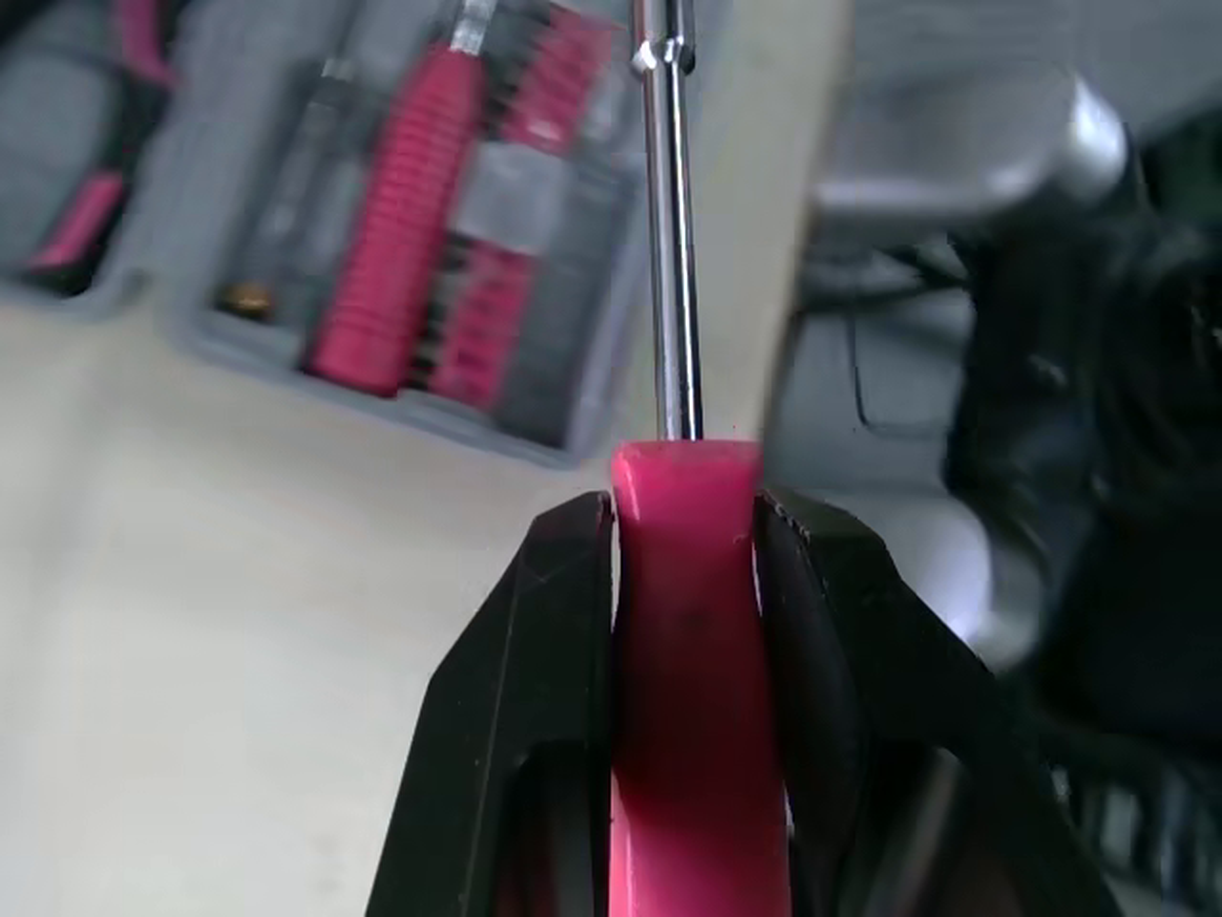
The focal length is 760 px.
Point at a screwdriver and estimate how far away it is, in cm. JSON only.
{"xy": [371, 325], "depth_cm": 20.2}
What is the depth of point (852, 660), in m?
0.06
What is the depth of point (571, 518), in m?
0.09
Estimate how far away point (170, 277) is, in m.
0.19
